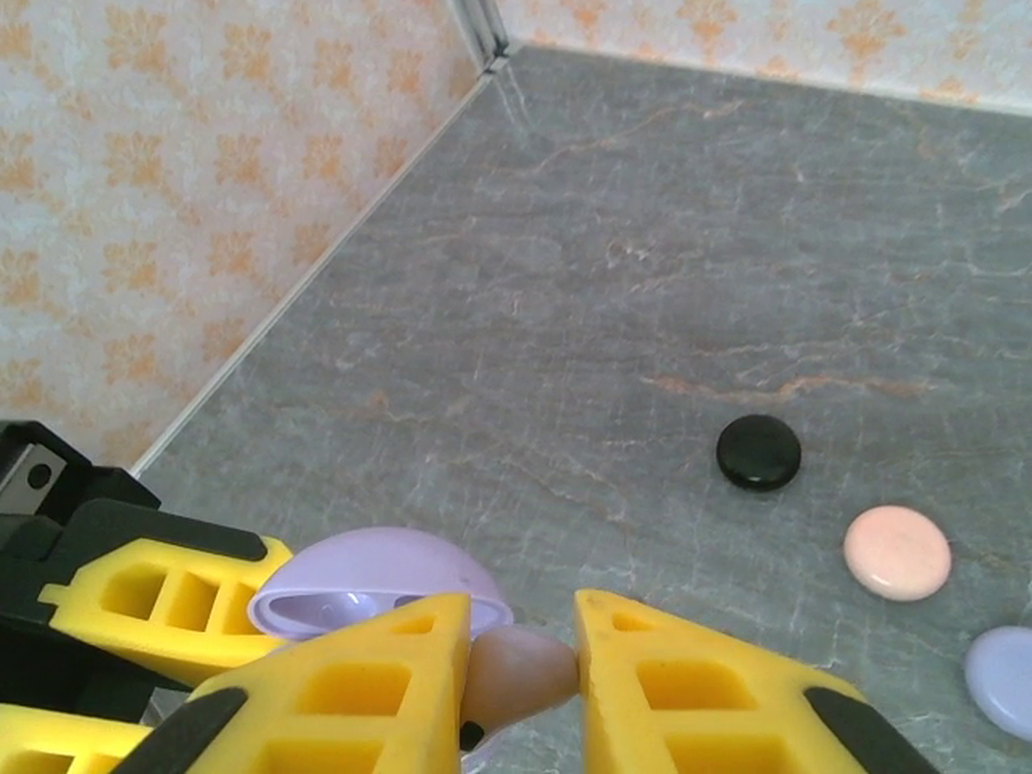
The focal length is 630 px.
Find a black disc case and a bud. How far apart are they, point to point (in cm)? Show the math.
Black disc case: pixel (758, 453), depth ≈ 37.8 cm
Bud: pixel (524, 674), depth ≈ 8.6 cm
Gap across the image ≈ 14.2 cm
Depth gap = 37.8 - 8.6 = 29.2 cm
Distance = √(gap across the image² + depth gap²) = √(14.2² + 29.2²) = 32.5 cm
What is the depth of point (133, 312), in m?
0.597
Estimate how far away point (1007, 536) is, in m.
0.332
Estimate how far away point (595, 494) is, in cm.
42.0
